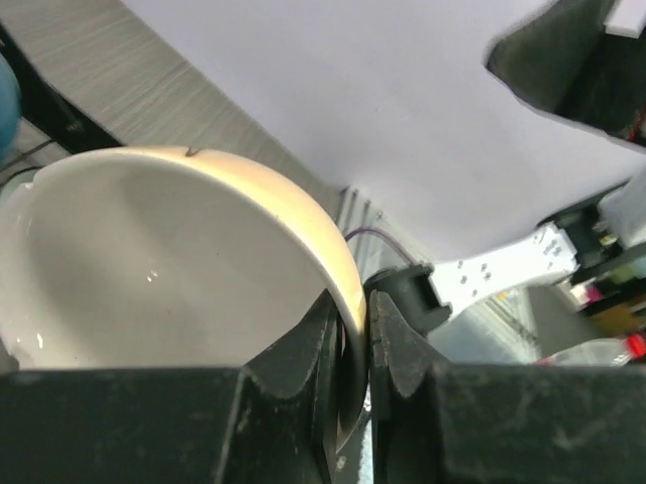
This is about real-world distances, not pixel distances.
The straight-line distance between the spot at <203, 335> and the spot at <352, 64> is 20.9in.
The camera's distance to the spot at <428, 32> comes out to 22.5in.
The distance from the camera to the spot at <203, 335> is 7.1in.
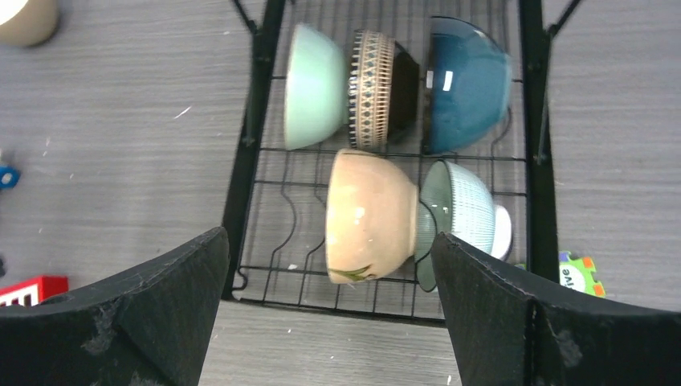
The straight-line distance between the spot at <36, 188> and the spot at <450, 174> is 19.4in.
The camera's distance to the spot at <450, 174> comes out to 10.2in.
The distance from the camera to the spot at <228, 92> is 17.0in.
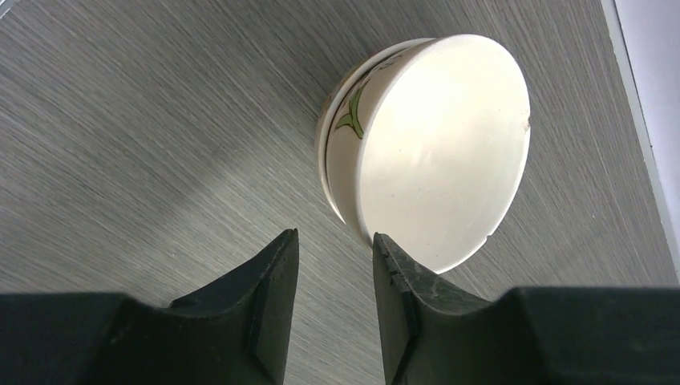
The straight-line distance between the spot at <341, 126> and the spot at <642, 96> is 12.7in.
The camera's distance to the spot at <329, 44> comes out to 8.4in.
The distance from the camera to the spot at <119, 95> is 7.5in.
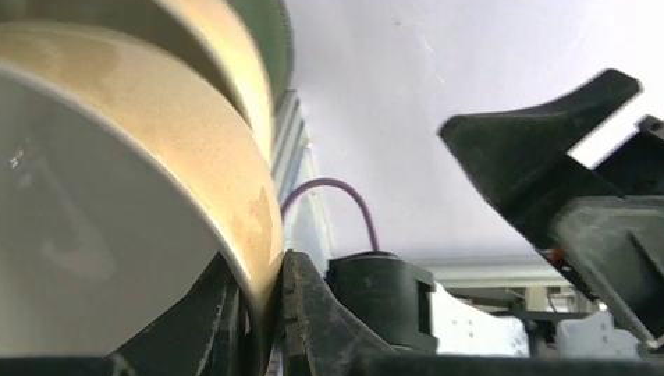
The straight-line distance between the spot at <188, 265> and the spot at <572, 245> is 5.9in.
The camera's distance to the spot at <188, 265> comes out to 6.5in.
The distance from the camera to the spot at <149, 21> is 6.1in.
